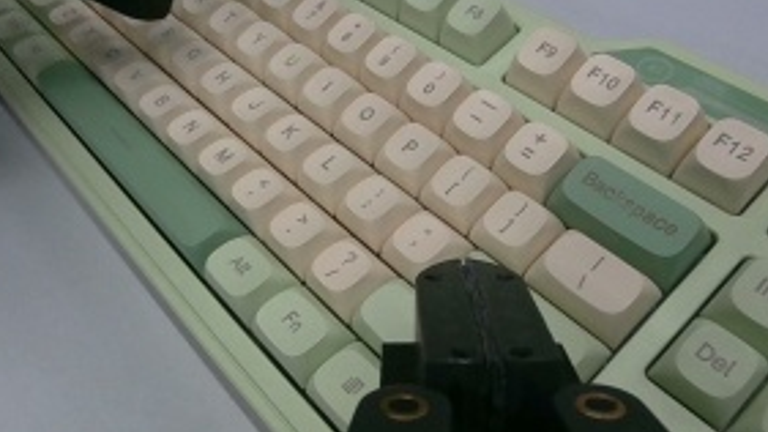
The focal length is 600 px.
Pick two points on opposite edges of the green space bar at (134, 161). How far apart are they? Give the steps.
Physical size ~ 1.7 cm
Opposite edges: (118, 178), (157, 140)
Size in the image = sqrt((157 - 118)**2 + (178 - 140)**2) = 54 px
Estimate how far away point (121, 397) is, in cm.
17.2
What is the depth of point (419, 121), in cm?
17.5
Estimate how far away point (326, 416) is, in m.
0.14
